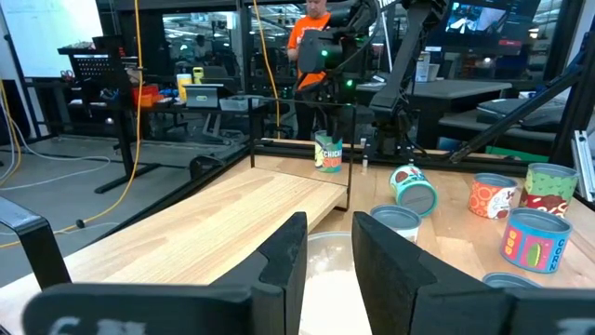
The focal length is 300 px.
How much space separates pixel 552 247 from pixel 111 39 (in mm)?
2442

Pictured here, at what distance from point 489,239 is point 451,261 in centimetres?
9.2

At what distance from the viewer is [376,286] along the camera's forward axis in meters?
0.079

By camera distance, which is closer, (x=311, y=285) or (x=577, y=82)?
(x=311, y=285)

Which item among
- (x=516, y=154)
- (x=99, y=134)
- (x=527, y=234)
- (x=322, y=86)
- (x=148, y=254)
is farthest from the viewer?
(x=99, y=134)

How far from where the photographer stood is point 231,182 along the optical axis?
51.5cm

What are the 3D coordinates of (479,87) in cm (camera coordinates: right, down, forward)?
(67.5, -31.3, 112.8)

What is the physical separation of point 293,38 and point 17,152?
3551 mm

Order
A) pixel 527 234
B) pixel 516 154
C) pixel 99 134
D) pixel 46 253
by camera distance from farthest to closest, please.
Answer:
1. pixel 99 134
2. pixel 516 154
3. pixel 527 234
4. pixel 46 253

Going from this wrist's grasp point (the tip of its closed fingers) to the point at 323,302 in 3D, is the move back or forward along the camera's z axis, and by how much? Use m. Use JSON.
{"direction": "forward", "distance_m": 0.194}

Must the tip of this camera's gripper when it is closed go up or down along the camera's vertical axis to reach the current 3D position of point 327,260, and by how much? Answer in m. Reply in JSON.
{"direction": "down", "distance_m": 0.090}

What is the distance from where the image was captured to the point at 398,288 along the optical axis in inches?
2.61

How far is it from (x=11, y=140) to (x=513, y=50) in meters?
4.624

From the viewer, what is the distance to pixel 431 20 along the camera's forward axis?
686 mm

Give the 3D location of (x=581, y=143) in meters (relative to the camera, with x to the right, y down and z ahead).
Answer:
(0.562, -0.054, 0.595)

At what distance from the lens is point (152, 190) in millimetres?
2628

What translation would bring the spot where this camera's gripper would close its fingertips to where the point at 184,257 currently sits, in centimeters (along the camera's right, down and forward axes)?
(-13.4, 7.3, 21.1)

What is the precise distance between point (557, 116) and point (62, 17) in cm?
439.9

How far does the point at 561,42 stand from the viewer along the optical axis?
127.36 inches

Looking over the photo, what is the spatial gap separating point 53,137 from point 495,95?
4723mm

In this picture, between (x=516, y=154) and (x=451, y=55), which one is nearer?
(x=516, y=154)

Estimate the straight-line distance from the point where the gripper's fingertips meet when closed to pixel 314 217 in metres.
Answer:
0.300

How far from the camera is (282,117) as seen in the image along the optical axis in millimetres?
3464

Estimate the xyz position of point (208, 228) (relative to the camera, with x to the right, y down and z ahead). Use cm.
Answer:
(-11.4, 7.2, 37.6)

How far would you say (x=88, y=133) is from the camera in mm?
3852

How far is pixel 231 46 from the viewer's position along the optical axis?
350.7 cm

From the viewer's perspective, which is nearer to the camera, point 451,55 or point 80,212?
point 451,55
